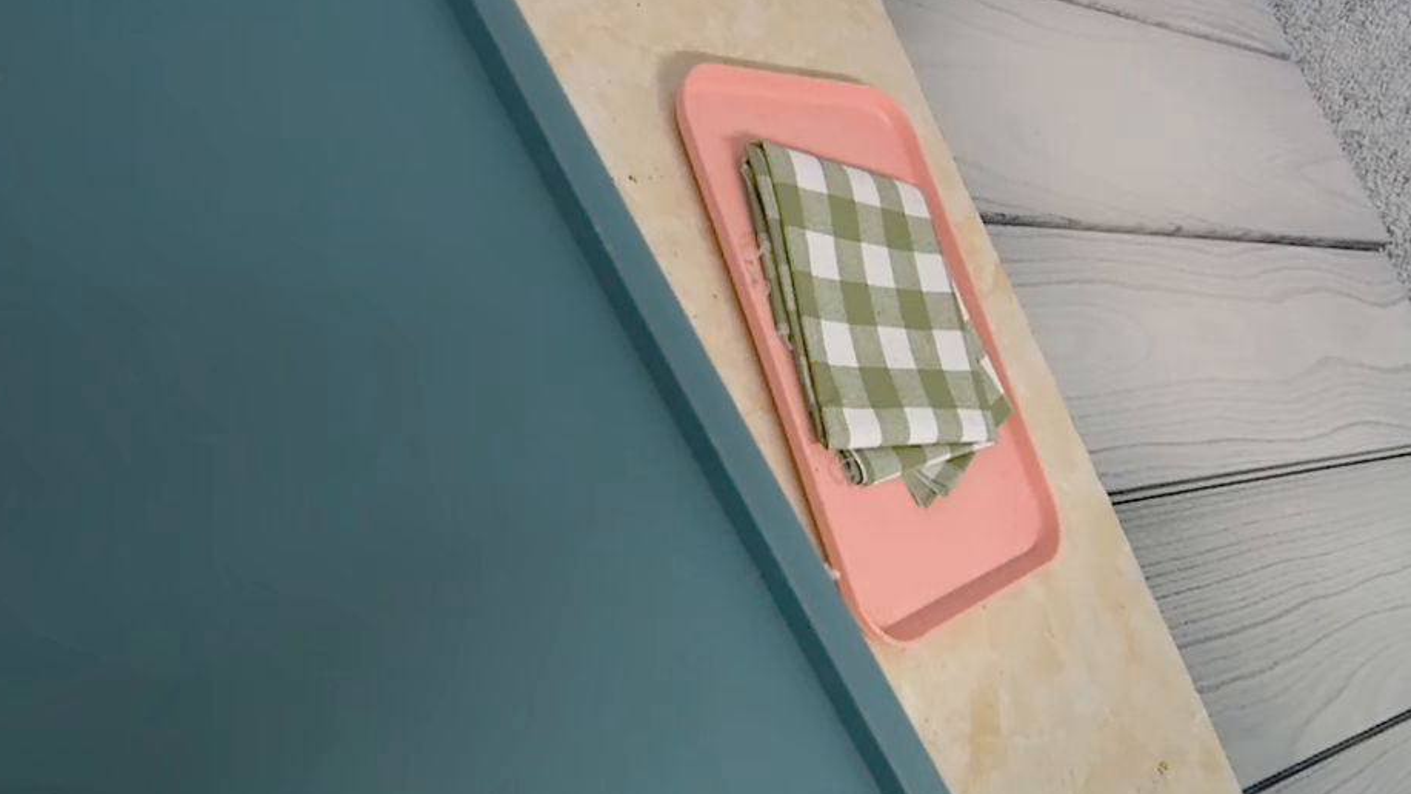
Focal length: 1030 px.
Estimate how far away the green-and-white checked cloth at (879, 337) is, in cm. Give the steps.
Actual span ≈ 19.5 cm
Opposite edges: (803, 153), (944, 493)
Span in pixels = sqrt((944 - 803)^2 + (493 - 153)^2) = 368 px
Distance = focal length * actual span / span in pixels = 1030 * 19.5 / 368 = 54.6 cm
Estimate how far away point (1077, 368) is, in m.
0.778
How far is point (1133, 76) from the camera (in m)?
0.713
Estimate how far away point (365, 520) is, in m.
0.122
